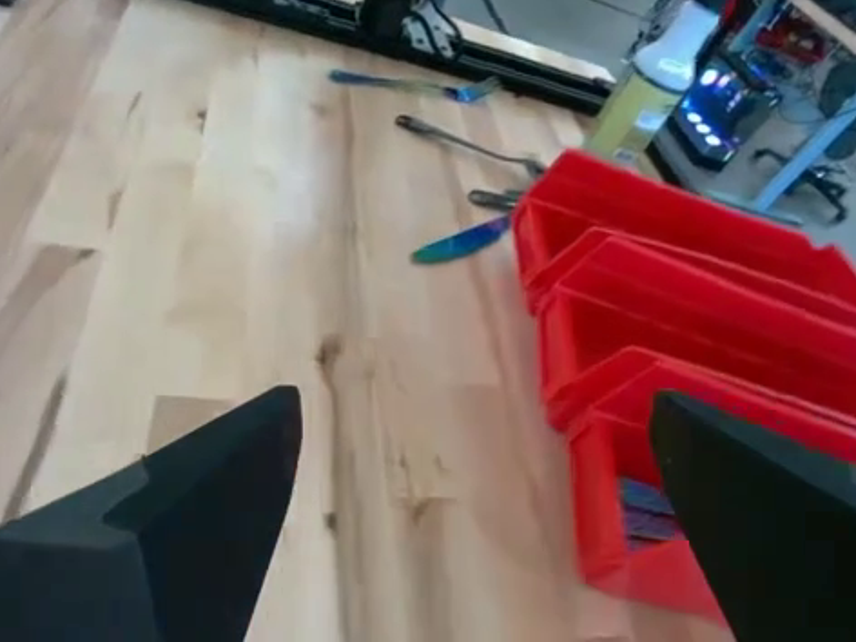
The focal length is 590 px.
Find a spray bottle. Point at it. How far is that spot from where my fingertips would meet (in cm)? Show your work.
Where the fingertips would meet: at (482, 411), depth ~ 10.9 cm
Spray bottle: at (648, 95), depth ~ 63.0 cm
Forward = object depth - fingertip depth = 63.0 - 10.9 = 52.1 cm
Right of the fingertips ~ 22.9 cm
Down from the fingertips ~ -25.1 cm
Total distance = sqrt(forward**2 + right**2 + down**2) = sqrt(52.1**2 + 22.9**2 + (-25.1)**2) = 62.2 cm
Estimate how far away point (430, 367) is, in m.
0.398
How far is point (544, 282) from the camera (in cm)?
43.4
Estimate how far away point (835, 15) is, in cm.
272.9
